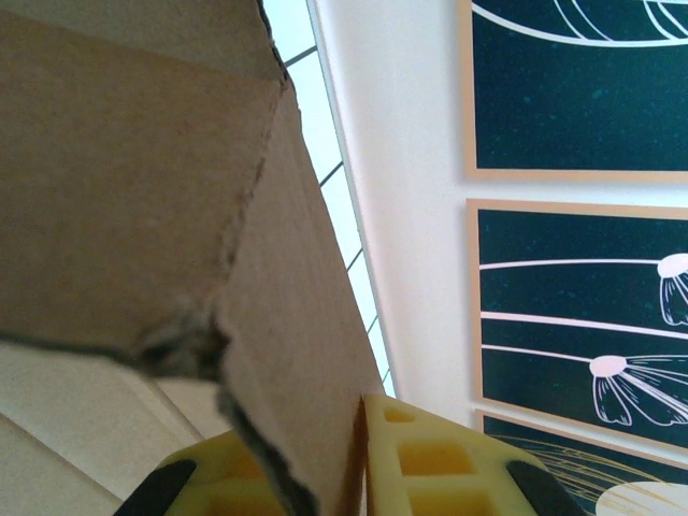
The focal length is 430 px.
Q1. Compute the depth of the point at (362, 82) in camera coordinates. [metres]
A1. 0.374 metres.

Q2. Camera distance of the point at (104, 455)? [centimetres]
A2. 21.3 centimetres.

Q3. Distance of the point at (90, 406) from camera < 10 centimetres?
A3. No.

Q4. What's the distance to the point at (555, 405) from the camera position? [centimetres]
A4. 53.6 centimetres.

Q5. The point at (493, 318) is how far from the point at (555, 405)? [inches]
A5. 6.3 inches.

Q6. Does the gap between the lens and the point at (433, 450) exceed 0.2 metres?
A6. No.

